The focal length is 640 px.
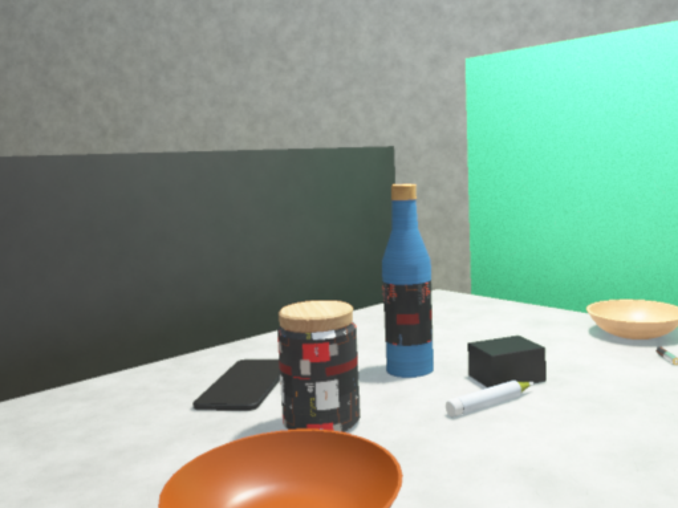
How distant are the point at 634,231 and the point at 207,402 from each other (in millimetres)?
759

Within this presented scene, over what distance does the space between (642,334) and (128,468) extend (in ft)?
2.144

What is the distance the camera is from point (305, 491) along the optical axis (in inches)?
20.33

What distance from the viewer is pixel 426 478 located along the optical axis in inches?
20.97

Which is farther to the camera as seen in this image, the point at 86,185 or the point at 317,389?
the point at 86,185

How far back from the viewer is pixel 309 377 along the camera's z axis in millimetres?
609

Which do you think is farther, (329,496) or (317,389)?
(317,389)

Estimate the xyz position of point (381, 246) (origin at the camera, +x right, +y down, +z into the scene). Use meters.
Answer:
(0.088, -0.017, 1.317)

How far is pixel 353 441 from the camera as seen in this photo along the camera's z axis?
0.527 metres

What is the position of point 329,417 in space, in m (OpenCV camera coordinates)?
(-0.008, 0.155, 0.615)

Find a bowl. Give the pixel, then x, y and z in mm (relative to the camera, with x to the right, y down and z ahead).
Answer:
[280,498], at (-45, 191, 510)

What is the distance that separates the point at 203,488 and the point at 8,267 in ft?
1.746

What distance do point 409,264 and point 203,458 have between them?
338mm

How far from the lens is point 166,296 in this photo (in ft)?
3.361

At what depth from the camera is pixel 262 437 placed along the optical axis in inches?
21.39

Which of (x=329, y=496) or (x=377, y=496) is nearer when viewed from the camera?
(x=377, y=496)

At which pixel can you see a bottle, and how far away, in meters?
[407,292], 0.756 meters

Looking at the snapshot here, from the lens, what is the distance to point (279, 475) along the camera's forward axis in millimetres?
528

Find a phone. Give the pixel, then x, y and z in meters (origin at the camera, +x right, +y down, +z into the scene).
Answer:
[240, 386], at (-0.113, 0.154, 0.755)

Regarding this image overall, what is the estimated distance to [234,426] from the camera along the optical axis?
664 mm
